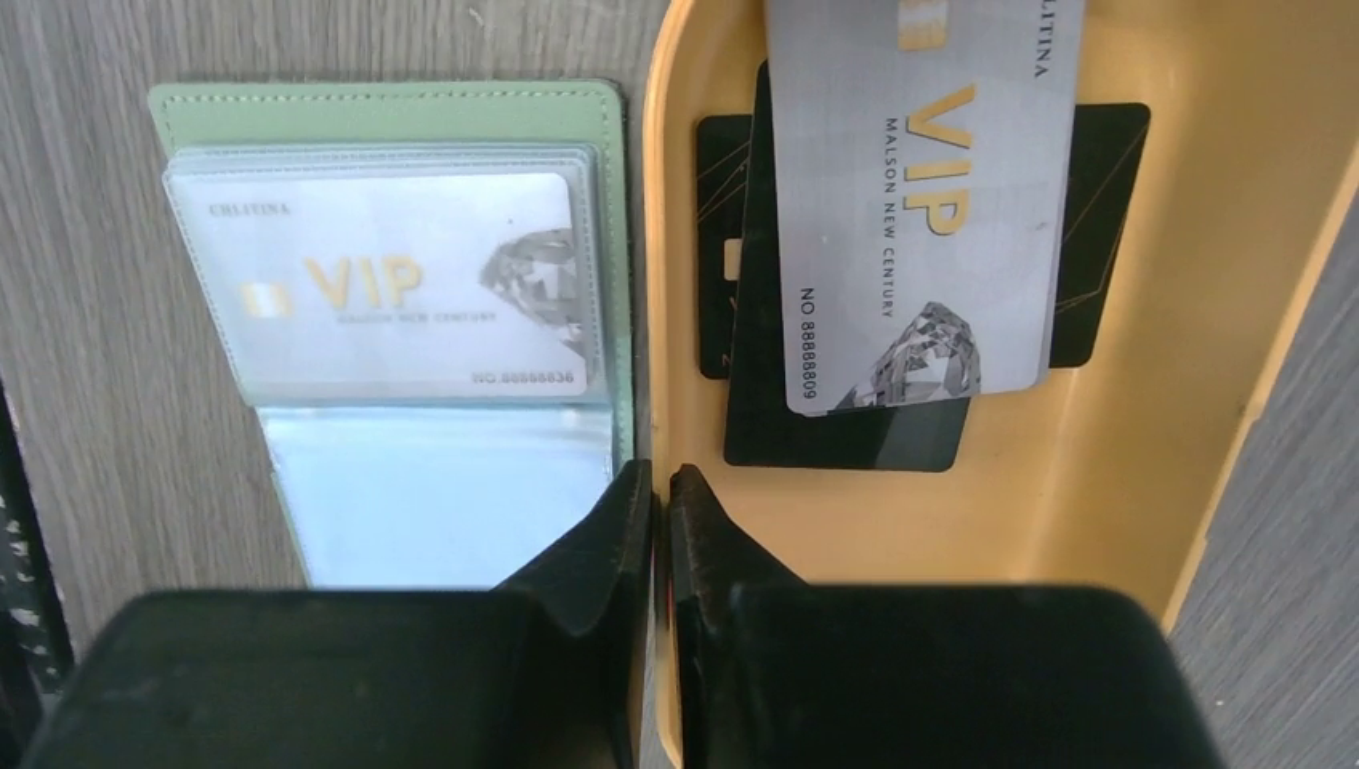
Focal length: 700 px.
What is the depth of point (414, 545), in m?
0.197
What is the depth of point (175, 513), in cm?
21.0
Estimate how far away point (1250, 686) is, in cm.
21.4
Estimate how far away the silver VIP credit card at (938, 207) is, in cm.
13.7
